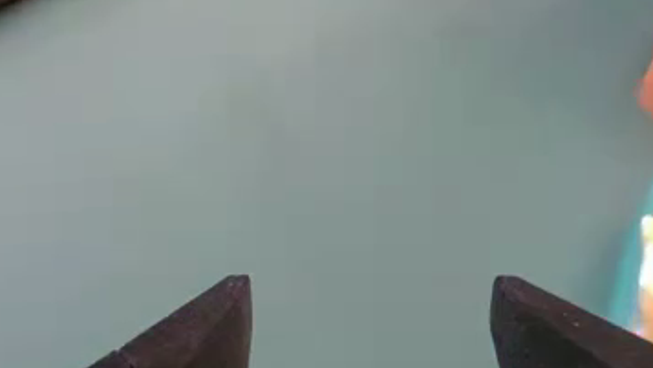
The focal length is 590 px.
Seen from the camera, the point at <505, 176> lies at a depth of 401 mm.
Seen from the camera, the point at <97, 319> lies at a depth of 307 mm.
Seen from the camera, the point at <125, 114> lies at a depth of 405 mm.
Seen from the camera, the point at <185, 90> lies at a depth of 426 mm.
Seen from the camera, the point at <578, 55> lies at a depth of 497 mm.
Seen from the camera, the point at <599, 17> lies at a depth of 538 mm.
